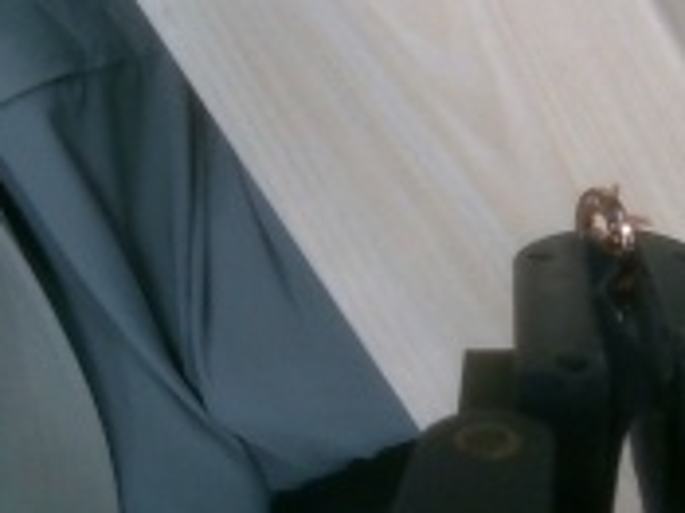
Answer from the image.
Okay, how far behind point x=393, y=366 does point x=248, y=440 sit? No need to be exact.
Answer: roughly 78 mm
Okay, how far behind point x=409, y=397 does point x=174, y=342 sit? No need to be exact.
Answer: roughly 68 mm
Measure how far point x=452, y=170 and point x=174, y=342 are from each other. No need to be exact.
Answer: roughly 132 mm
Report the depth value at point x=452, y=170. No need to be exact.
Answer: roughly 222 mm
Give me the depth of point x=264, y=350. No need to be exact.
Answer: roughly 298 mm
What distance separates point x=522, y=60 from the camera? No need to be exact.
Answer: roughly 211 mm
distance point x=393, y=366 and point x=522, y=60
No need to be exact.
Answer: roughly 90 mm
